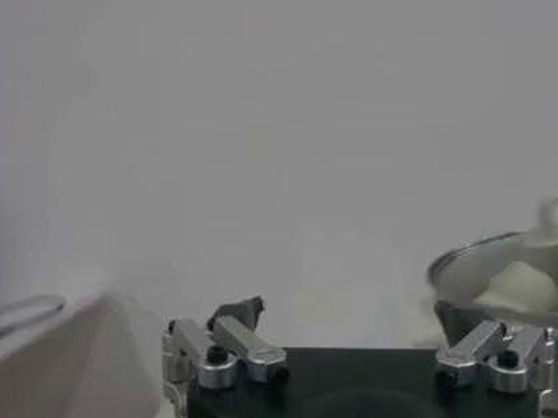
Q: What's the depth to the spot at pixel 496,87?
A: 51.6 centimetres.
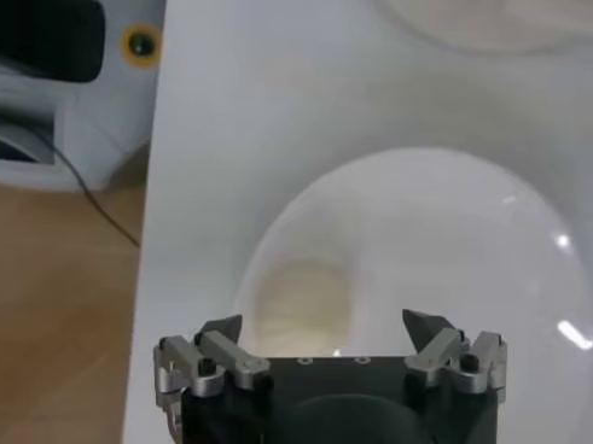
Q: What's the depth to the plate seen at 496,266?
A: 34.4 centimetres.
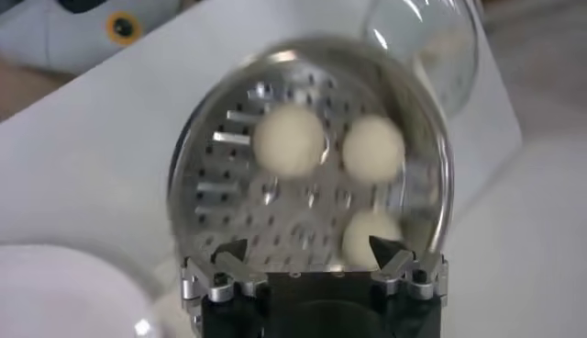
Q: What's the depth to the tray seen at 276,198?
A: 33.5 centimetres.
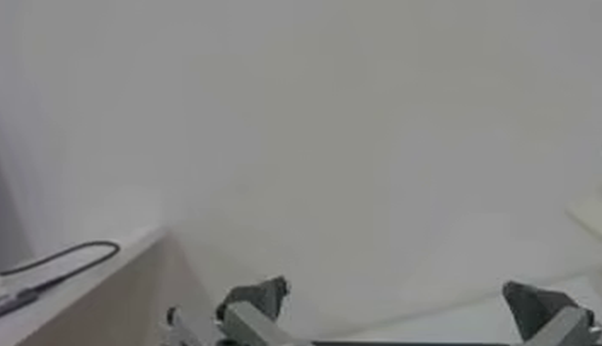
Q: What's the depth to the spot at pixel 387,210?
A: 70.5 centimetres.
